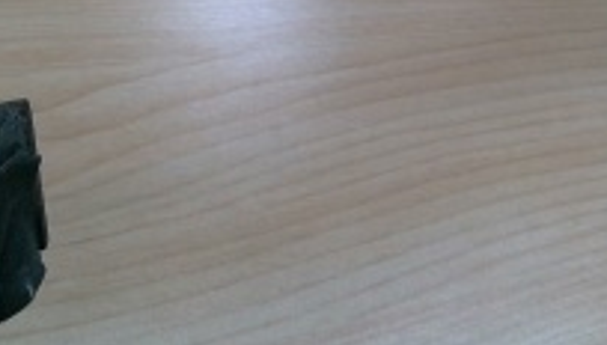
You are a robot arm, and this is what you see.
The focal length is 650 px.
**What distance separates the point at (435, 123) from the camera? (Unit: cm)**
18.1 cm

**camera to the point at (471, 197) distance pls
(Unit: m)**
0.165 m

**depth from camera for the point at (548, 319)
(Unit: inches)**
5.7 in

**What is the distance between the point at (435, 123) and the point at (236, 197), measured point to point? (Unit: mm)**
63 mm

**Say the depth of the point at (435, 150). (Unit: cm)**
17.4 cm

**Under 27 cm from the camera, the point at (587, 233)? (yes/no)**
yes

